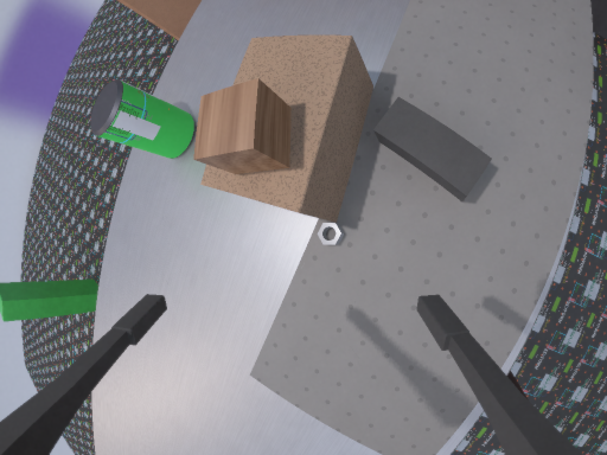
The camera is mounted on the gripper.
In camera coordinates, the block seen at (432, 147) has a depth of 0.207m.
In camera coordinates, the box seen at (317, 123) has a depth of 0.190m.
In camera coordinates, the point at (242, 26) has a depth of 0.333m.
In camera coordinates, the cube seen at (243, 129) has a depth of 0.158m.
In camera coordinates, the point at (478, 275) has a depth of 0.214m.
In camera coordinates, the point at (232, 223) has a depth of 0.312m.
